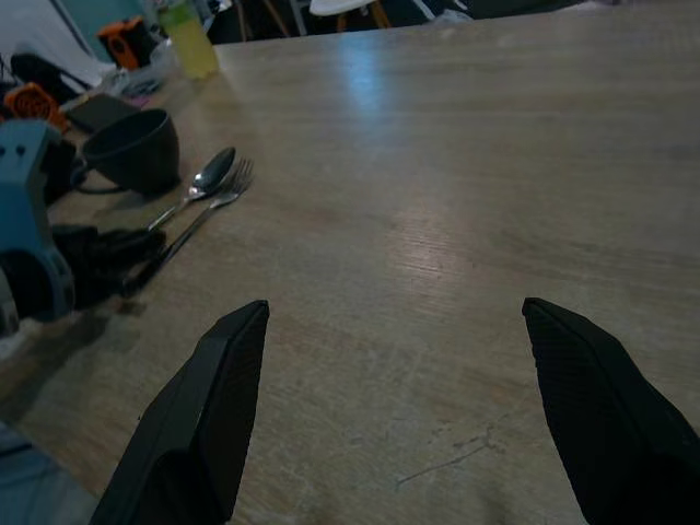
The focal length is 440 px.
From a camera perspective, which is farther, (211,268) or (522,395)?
(211,268)

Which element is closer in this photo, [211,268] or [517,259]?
[517,259]

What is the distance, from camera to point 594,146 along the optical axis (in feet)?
1.04

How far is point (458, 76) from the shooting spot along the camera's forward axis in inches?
18.50

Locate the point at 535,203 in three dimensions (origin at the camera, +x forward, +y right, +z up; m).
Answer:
(0.290, 0.121, 0.033)

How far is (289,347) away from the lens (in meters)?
0.26

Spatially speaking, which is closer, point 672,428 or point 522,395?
point 672,428

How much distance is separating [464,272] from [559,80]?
0.827 feet

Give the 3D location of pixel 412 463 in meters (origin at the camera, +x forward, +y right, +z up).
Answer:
(0.192, 0.027, -0.091)

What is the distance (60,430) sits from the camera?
0.26 meters

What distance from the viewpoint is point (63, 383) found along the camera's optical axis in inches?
11.37

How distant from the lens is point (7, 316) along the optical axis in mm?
267

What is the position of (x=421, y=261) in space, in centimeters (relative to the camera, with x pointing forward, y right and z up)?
(28.0, 4.4, -0.4)

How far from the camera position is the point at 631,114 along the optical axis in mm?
335

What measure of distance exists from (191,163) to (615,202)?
1.333ft

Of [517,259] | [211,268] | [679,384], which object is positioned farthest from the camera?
[211,268]

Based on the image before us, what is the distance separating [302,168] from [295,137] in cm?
7.1

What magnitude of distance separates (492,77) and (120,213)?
40.1 centimetres

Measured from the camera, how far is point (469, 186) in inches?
12.74

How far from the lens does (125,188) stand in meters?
0.49

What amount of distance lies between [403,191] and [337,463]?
207 millimetres

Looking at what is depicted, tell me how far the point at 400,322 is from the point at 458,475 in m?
0.09

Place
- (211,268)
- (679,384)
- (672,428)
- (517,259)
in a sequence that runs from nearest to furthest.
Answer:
(672,428) → (679,384) → (517,259) → (211,268)
